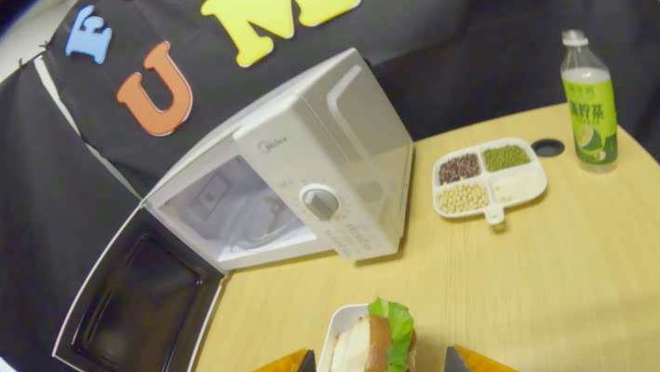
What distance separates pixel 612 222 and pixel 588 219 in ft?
0.109

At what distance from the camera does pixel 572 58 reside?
22.4cm

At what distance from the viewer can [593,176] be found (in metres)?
0.294

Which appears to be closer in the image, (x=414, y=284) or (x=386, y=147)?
(x=414, y=284)

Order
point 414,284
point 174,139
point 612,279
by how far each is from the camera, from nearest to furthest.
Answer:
point 612,279 → point 414,284 → point 174,139

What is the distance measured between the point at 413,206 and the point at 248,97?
575 mm

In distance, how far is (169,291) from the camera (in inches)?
17.15

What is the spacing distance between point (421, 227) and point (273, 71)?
58.2cm

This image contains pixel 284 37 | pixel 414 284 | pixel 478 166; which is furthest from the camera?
pixel 284 37

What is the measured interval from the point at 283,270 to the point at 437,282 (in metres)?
0.259

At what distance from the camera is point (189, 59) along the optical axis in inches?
28.76

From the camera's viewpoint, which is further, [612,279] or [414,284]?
[414,284]

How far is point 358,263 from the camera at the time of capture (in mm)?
391

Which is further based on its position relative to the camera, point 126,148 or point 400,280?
point 126,148

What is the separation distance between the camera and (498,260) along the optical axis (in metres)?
0.284

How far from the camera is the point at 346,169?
306mm

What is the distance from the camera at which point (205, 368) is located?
1.174ft

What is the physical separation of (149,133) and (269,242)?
720 millimetres

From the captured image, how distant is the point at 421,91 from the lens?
0.631 meters

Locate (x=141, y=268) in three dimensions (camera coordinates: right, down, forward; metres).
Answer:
(-0.325, 0.137, 0.416)

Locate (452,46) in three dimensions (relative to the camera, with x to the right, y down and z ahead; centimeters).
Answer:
(24.3, -35.4, 54.3)

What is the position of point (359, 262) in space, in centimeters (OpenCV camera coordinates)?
(4.0, 11.6, 39.1)

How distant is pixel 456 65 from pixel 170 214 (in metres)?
0.662
